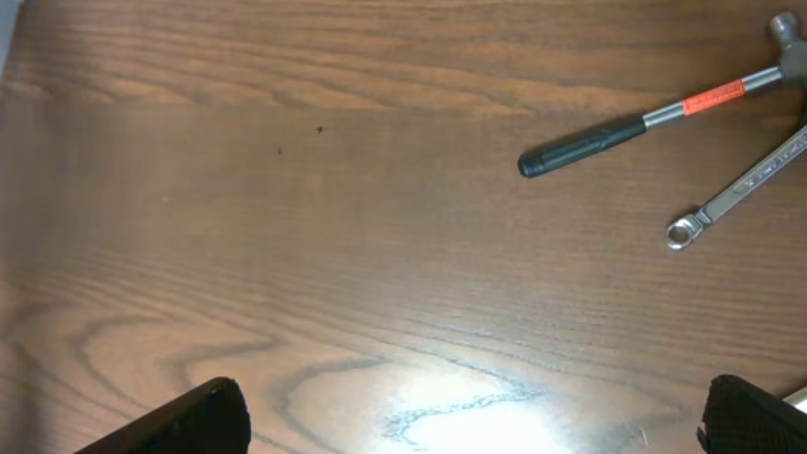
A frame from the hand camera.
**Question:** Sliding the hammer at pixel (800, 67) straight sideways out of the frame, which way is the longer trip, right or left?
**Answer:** left

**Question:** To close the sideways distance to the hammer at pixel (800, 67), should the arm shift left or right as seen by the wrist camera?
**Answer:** right

